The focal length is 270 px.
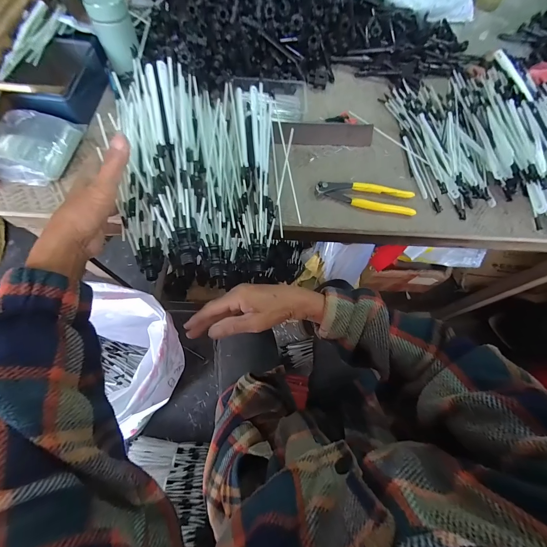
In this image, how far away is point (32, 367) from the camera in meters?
0.20

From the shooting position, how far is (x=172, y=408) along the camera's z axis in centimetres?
102.8

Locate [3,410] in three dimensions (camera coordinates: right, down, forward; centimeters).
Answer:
(-18.3, 9.3, 18.1)

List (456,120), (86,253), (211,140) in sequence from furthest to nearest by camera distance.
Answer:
(456,120), (211,140), (86,253)

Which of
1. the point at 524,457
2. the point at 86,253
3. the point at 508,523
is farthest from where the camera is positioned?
the point at 86,253

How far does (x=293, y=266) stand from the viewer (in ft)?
3.13

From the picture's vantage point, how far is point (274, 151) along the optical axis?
17.27 inches

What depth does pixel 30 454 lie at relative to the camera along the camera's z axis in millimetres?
197

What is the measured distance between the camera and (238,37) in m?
0.52

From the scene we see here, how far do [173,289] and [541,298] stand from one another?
1571 millimetres

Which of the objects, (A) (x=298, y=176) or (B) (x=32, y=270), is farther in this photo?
(A) (x=298, y=176)

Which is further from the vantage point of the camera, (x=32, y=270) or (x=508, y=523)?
(x=32, y=270)

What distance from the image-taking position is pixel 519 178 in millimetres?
433

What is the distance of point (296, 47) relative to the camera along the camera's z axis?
0.57 metres

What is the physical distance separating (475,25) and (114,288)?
128.3 cm

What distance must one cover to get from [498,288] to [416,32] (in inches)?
40.10

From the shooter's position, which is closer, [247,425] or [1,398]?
[1,398]

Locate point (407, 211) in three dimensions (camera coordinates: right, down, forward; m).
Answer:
(0.224, -0.103, 0.443)

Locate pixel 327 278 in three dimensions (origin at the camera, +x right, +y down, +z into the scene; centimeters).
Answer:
(19.7, 1.9, 97.5)

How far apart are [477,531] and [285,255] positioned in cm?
68.1

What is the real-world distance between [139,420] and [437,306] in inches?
55.85

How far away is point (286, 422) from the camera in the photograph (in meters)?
0.43

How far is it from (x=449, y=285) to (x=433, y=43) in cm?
102.2
